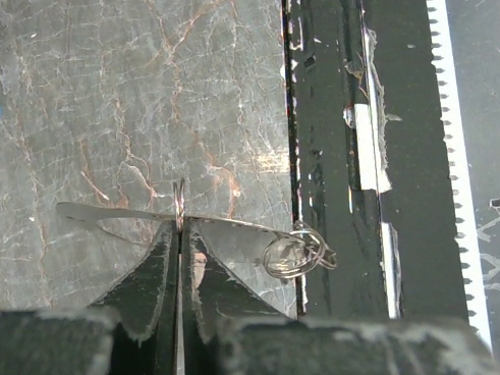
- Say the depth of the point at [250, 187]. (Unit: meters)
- 0.352 m
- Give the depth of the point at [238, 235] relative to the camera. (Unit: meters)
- 0.345 m
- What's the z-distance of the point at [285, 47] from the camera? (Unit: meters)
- 0.380 m
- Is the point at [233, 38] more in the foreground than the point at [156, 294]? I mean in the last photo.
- no
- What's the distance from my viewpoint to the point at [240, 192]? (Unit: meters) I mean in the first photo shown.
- 0.351 m
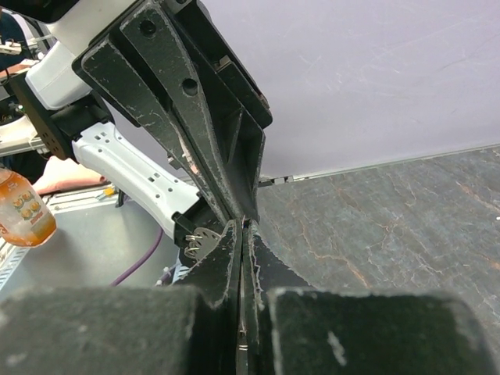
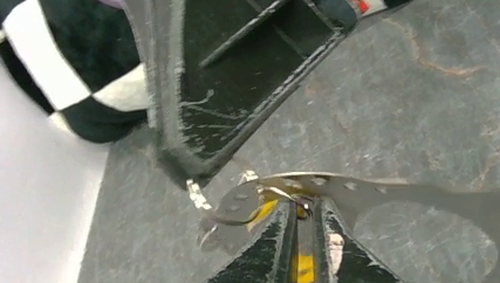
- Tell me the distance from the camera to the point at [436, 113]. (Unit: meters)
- 0.507 m
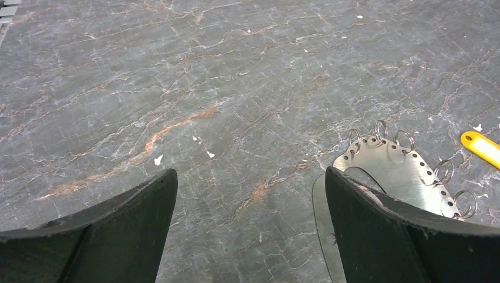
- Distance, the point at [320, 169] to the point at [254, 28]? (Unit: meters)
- 0.211 m
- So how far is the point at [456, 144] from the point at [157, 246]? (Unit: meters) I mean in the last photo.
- 0.274 m
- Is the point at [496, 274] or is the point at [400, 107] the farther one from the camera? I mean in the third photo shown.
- the point at [400, 107]
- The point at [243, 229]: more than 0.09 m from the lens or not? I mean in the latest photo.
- yes
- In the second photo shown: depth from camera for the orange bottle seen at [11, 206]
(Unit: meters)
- 0.618 m
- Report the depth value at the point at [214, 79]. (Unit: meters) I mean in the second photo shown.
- 0.188 m
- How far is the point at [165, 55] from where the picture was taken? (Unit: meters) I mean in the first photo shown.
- 0.370 m
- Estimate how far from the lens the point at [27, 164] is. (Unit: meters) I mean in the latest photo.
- 0.225 m
